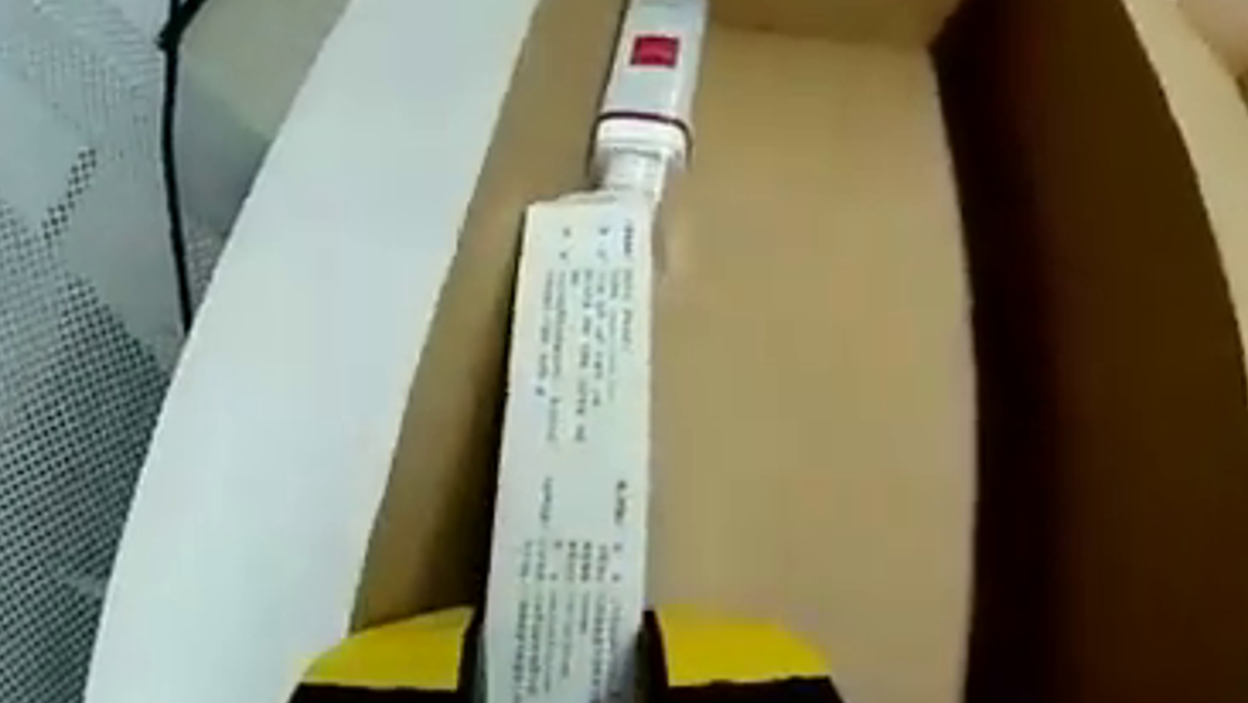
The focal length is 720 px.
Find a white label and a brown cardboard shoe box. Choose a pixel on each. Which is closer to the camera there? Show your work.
White label: pixel (571, 523), depth ~ 11.9 cm
Brown cardboard shoe box: pixel (1041, 404), depth ~ 16.2 cm
Compare the depths: 11.9 < 16.2
Closer to the camera: white label
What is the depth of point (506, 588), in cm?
11.6
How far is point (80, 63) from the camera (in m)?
0.202
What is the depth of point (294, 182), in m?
0.256
